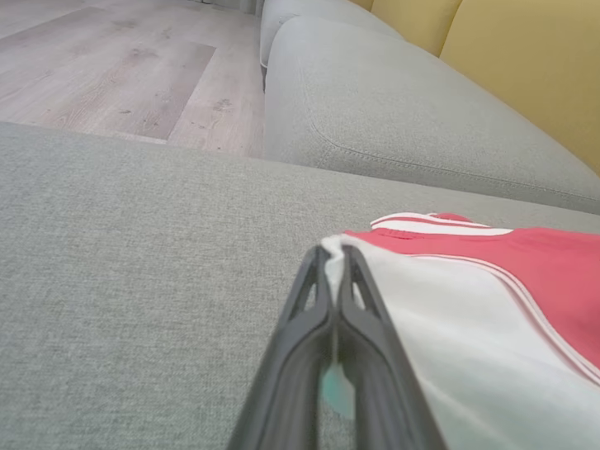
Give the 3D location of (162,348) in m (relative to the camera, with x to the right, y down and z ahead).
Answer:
(-0.055, 0.050, 0.166)

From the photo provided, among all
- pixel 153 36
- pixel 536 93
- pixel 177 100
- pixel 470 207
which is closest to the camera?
pixel 470 207

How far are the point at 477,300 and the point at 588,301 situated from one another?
0.306 ft

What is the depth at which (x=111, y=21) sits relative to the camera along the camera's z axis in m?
2.10

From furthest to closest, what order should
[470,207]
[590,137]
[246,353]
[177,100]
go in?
[177,100] > [590,137] > [470,207] > [246,353]

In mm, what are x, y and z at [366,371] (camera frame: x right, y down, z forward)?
(12, 26, 70)

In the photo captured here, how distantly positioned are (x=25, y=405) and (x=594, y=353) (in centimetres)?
21.7

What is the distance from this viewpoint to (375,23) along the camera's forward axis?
1.64 metres

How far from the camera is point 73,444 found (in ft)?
0.43

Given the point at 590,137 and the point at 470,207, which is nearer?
the point at 470,207

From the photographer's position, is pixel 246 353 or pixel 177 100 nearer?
pixel 246 353

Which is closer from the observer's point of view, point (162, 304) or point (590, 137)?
point (162, 304)

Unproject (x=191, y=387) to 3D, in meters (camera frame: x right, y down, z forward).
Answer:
(-0.041, 0.061, 0.155)

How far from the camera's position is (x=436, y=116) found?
2.057 ft

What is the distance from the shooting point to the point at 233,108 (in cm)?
146.6

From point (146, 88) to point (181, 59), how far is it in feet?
1.48

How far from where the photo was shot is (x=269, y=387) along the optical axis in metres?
0.07

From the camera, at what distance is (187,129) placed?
4.053 ft

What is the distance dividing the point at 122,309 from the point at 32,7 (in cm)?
244.7

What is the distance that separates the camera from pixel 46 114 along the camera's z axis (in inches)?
44.13

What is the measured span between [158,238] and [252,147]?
1.04m

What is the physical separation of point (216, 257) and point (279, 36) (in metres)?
1.23

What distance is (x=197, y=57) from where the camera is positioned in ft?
6.20
